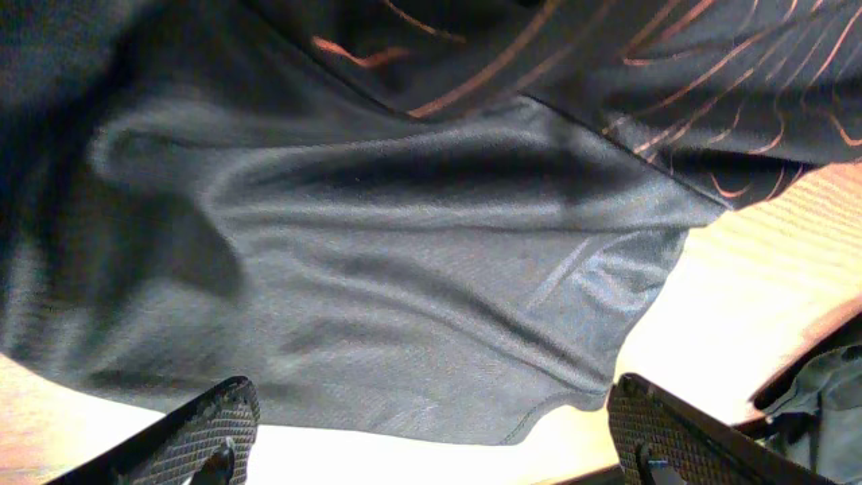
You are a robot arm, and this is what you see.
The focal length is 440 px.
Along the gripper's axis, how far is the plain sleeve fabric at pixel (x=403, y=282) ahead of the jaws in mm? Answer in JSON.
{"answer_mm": 38}

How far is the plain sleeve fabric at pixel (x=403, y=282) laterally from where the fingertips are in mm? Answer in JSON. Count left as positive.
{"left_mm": 8}

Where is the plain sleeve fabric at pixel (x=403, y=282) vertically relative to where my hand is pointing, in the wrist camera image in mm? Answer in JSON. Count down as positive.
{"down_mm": -6}

